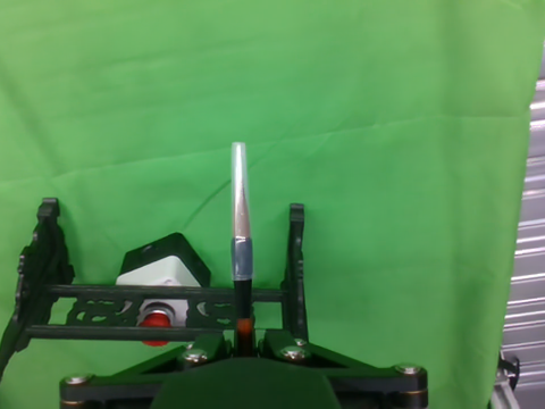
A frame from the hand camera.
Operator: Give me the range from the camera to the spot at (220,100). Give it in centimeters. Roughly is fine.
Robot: I'd estimate 44 cm.
